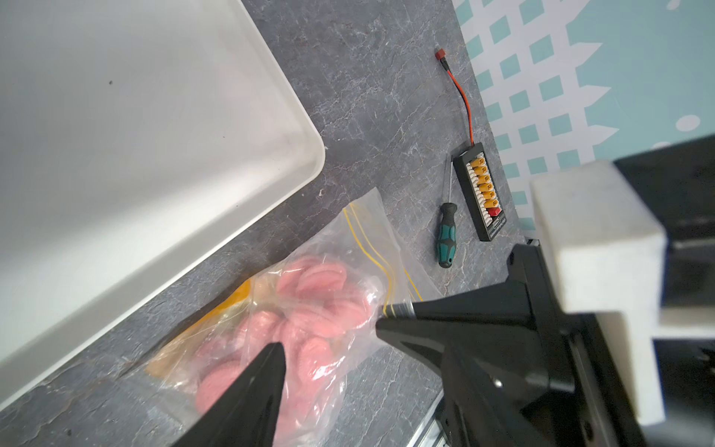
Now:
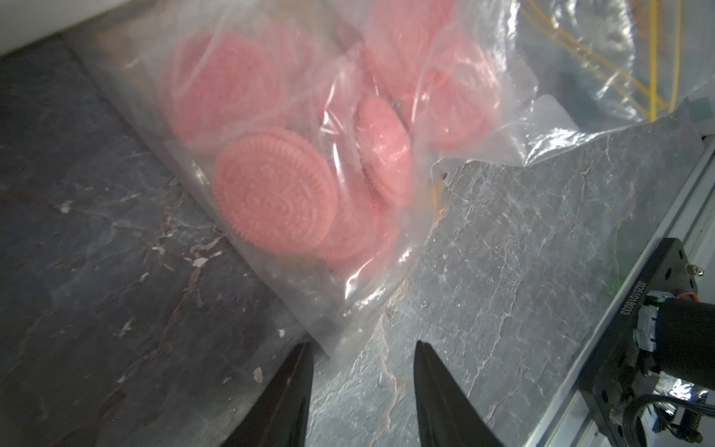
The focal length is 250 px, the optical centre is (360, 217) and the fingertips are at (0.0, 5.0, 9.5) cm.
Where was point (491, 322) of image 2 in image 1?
[382, 387]
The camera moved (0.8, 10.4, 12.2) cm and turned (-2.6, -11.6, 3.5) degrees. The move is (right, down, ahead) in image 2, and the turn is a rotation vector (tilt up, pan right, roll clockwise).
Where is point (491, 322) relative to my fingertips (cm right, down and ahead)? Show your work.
Same point in image 1: (382, 387)
Lens distortion: small, but non-square pixels can throw off triangulation
Estimated depth ≈ 16.9 cm
Right of the camera ≈ 8.8 cm
Down from the camera ≈ 6.7 cm
From the fingertips = (right, down, depth) - fingertips = (8.8, 6.7, 16.9) - (0.0, 5.0, 9.5) = (8.8, 1.7, 7.4) cm
Is that point where the fingertips would close? no
